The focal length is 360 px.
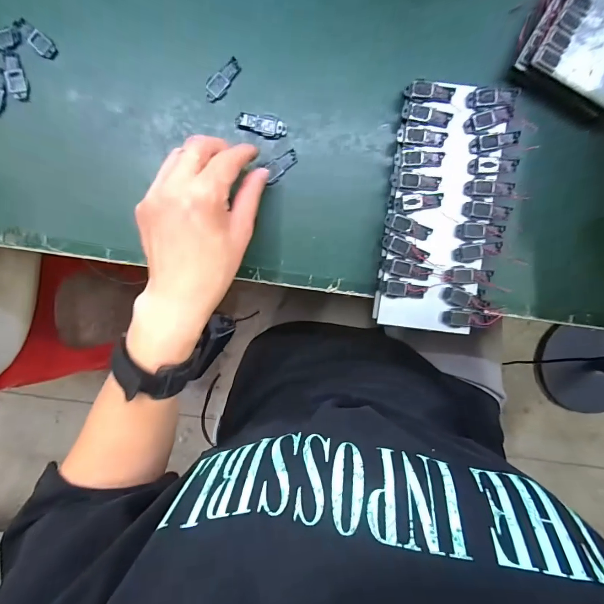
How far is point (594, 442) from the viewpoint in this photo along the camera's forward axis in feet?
3.95

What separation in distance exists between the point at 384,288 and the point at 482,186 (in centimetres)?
11.5

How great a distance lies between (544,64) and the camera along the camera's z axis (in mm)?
274

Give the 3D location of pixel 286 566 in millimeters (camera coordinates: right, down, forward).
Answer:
(-8, 131, 177)

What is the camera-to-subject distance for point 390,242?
300 mm

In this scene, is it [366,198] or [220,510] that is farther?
[366,198]

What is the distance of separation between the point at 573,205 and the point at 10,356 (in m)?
0.81

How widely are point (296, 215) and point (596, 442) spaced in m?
1.43

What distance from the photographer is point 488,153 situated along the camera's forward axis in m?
0.29

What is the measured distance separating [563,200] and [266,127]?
11.47 inches

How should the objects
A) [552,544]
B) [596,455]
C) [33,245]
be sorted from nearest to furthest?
[552,544]
[33,245]
[596,455]

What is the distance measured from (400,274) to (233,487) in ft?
0.67

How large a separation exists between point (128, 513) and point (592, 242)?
44.3 centimetres

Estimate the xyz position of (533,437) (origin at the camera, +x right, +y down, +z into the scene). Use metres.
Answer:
(0.700, 0.410, 1.075)

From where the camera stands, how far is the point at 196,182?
22.8cm

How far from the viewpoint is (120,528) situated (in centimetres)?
22.1

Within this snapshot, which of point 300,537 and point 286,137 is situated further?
point 286,137

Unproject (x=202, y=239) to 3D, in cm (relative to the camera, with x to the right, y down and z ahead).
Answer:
(-6.7, -4.1, 23.7)

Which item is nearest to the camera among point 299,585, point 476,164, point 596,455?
point 299,585

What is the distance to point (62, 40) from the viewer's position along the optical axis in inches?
12.11

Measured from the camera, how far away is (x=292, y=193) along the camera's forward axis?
0.32m

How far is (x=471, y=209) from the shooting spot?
0.971 feet

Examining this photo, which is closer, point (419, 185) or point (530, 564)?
point (530, 564)
